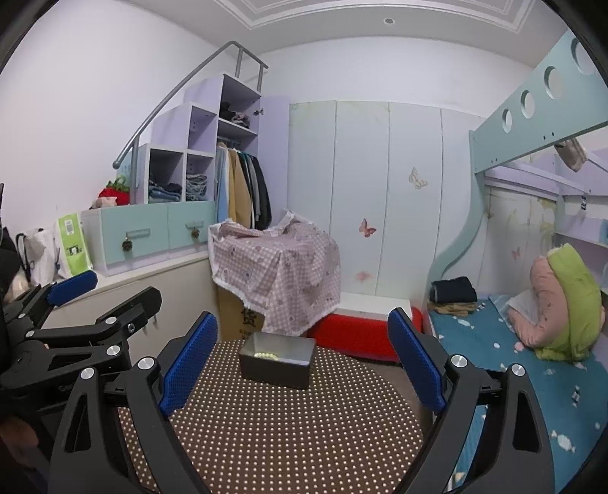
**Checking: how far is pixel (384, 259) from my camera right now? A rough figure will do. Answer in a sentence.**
The distance between the lens and pixel (384, 259) is 1.6 m.

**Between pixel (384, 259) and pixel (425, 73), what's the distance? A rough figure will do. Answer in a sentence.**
The straight-line distance between pixel (384, 259) and pixel (425, 73) is 1.5 m.

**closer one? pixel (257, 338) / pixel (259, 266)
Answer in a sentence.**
Checking pixel (257, 338) against pixel (259, 266), the one with less depth is pixel (257, 338).

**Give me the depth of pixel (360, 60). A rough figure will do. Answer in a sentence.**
The distance from the camera to pixel (360, 60) is 1.4 m.

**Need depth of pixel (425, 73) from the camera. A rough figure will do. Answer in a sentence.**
The image puts pixel (425, 73) at a depth of 1.2 m.

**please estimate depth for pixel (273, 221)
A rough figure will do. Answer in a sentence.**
The distance from the camera to pixel (273, 221) is 1.8 m.

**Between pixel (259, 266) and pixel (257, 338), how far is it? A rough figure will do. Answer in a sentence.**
Between pixel (257, 338) and pixel (259, 266), the distance is 0.6 m.

